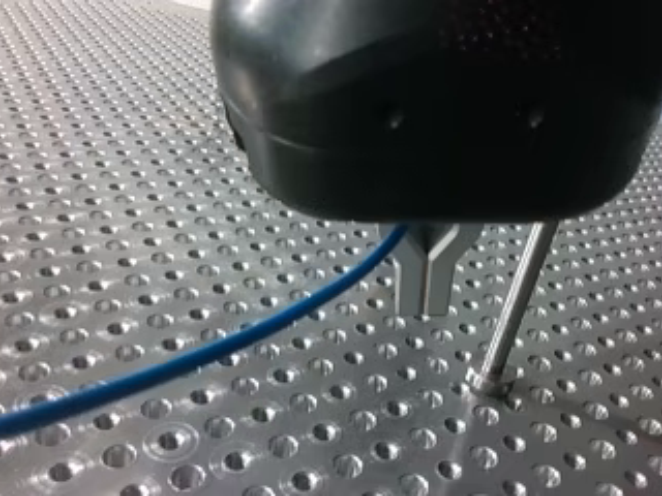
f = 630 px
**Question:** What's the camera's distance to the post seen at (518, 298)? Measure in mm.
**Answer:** Roughly 207 millimeters.

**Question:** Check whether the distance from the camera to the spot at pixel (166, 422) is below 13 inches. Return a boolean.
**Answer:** True

